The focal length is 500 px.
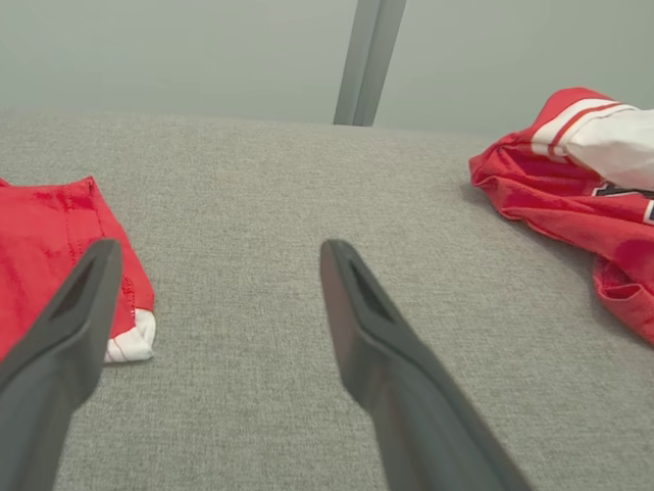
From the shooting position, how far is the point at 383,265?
11.80 inches

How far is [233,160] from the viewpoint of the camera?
0.376m

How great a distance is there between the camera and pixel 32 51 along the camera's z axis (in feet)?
2.107

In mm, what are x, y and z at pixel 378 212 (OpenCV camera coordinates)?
(32, -22, 345)

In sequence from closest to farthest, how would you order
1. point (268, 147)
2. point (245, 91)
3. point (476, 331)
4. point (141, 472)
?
1. point (141, 472)
2. point (476, 331)
3. point (268, 147)
4. point (245, 91)

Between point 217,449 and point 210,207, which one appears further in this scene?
point 210,207

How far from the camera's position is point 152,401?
200mm

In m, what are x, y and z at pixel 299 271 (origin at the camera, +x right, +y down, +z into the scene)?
(-0.015, 0.014, 0.282)

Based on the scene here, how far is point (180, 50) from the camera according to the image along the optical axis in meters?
0.691

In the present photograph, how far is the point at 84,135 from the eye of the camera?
376mm

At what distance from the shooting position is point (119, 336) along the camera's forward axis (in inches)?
8.25

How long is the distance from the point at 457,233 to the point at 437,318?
0.276 feet

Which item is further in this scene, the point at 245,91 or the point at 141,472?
the point at 245,91

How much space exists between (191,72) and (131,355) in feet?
1.983

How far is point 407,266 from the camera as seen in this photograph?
0.304 metres

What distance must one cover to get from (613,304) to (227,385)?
0.664 ft

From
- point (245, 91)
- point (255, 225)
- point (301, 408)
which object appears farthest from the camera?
point (245, 91)

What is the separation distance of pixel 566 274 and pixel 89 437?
0.277 metres

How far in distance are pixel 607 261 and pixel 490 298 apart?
0.255ft

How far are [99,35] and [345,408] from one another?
2.149 feet

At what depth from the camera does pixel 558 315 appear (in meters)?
0.297

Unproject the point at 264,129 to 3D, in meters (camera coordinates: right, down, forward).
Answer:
(-0.055, -0.105, 0.447)

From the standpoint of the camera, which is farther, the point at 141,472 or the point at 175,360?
the point at 175,360
